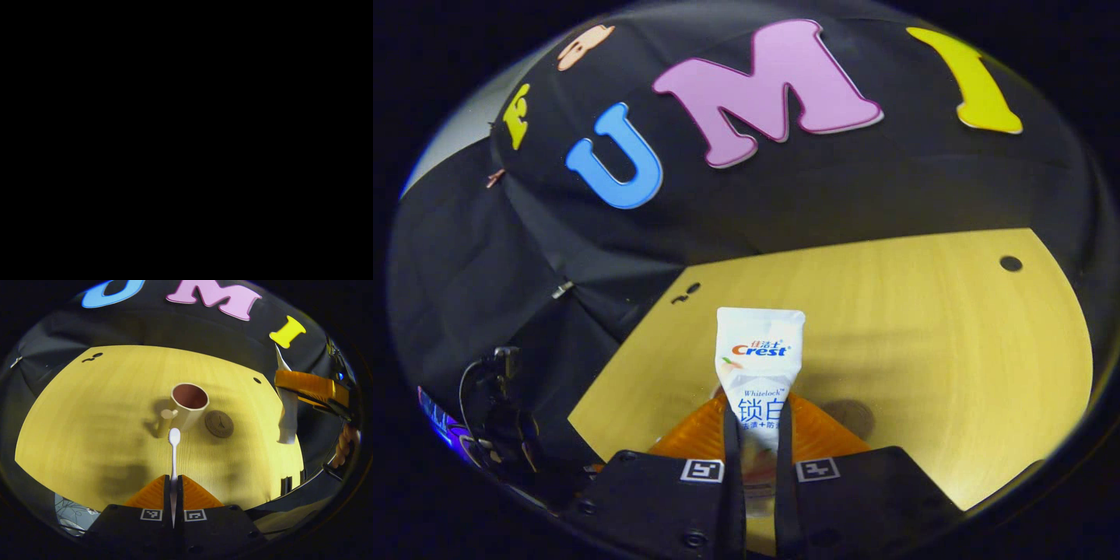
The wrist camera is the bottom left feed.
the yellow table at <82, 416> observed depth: 246 mm
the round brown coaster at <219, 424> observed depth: 348 mm
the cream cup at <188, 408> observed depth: 223 mm
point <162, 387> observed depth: 374 mm
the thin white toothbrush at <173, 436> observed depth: 160 mm
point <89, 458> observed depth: 199 mm
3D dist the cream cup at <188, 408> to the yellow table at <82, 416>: 279 mm
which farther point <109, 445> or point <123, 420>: point <123, 420>
